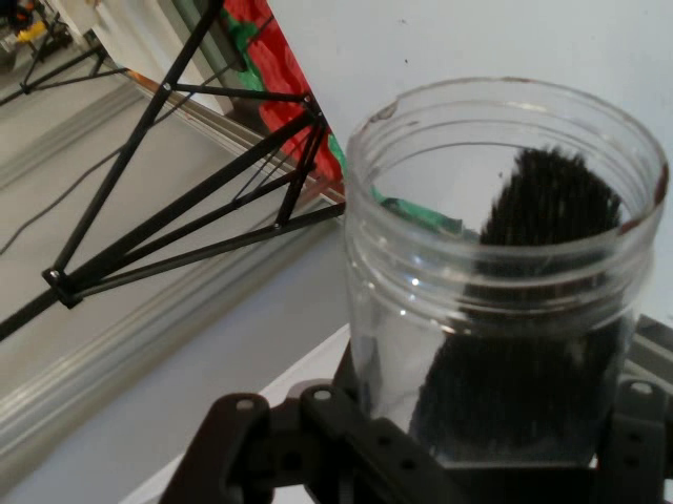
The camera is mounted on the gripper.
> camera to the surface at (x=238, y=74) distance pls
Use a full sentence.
The estimated depth of the surface at (x=238, y=74) from the camera is 47.4 inches.
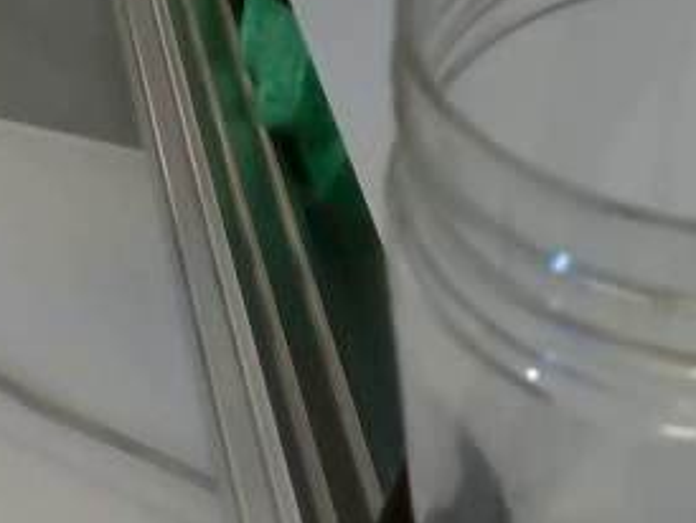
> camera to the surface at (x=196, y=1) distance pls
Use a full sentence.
The estimated depth of the surface at (x=196, y=1) from the camera is 39.0 inches.
